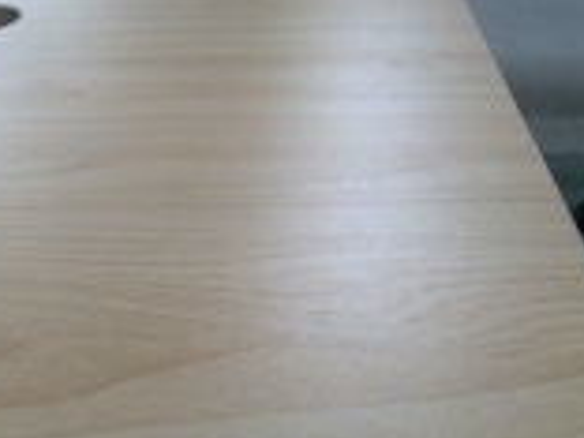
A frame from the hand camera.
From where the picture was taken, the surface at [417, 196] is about 268 millimeters away.
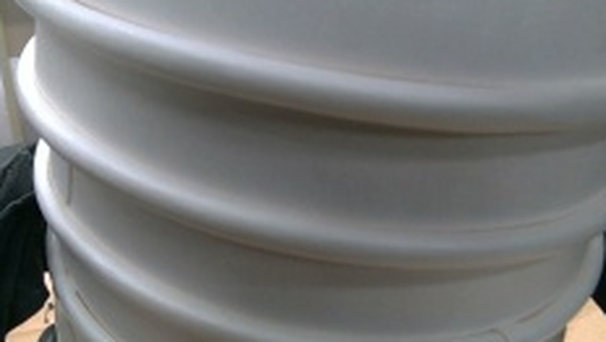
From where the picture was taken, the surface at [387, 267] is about 52 millimeters away.
